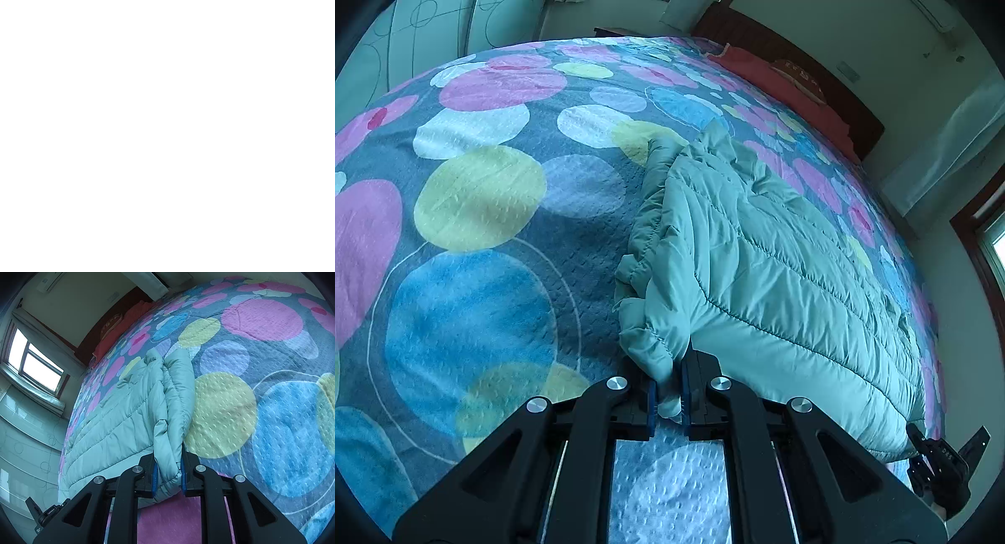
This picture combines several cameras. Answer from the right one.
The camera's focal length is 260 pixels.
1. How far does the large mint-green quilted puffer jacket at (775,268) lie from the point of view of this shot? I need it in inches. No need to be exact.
6 inches.
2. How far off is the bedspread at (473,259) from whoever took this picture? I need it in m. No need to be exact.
0.12 metres.
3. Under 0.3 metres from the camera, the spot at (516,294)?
Yes.
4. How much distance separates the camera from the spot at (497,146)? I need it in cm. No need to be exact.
16 centimetres.
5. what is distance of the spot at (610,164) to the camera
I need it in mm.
208 millimetres.
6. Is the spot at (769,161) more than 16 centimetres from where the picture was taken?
Yes.
